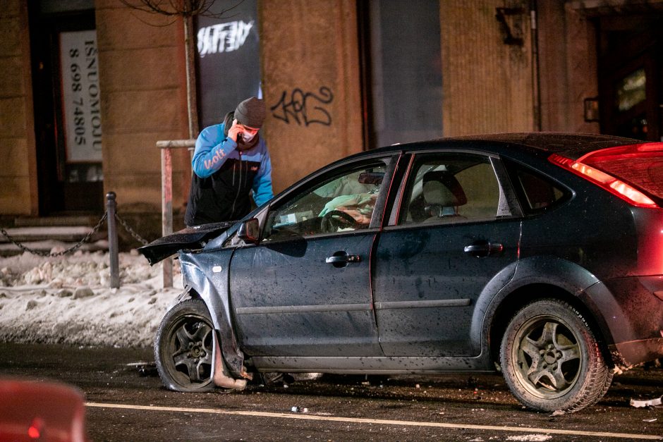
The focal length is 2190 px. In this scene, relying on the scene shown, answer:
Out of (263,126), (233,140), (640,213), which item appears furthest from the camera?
(263,126)

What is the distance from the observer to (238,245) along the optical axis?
13.9 metres

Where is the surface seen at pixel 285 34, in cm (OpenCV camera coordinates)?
(-59, -238, 2803)

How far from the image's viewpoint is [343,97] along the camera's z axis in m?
27.7

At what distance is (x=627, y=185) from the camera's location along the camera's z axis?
11.2 metres

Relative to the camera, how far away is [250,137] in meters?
16.7

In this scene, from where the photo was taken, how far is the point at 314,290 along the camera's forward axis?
12918mm

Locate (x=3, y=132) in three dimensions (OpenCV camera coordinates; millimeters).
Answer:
(-4756, -1280, 31855)

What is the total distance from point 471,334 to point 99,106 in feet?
64.8

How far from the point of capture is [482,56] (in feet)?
84.2

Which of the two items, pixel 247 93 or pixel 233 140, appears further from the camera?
pixel 247 93

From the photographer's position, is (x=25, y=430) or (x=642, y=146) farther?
(x=642, y=146)

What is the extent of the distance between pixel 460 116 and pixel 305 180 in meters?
12.7

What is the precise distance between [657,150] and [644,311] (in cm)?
149

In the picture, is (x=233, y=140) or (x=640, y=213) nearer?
(x=640, y=213)

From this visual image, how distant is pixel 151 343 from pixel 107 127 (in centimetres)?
1210

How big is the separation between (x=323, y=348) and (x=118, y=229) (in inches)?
701

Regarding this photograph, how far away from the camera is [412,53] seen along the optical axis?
27.0m

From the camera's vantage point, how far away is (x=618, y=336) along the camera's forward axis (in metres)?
10.9

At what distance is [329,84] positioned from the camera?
2770 cm

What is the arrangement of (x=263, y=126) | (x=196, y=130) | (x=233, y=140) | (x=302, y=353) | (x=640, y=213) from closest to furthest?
(x=640, y=213)
(x=302, y=353)
(x=233, y=140)
(x=196, y=130)
(x=263, y=126)

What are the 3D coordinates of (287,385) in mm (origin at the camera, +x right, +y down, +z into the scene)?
(-292, 1087, 14518)

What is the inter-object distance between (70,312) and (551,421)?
32.4 feet
